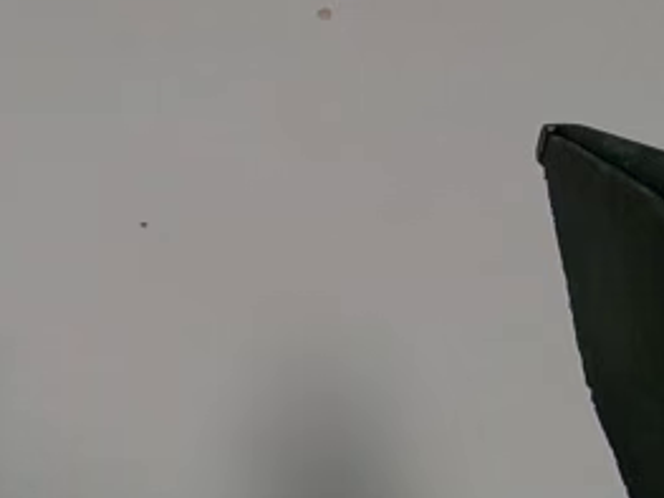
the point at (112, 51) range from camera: 10.1 inches
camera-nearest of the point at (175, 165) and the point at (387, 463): the point at (387, 463)
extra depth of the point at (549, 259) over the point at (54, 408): 1.8 inches
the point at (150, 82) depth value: 9.9 inches
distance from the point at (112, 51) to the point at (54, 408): 4.2 inches
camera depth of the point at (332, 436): 7.7 inches
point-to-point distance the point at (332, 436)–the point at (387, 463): 0.4 inches
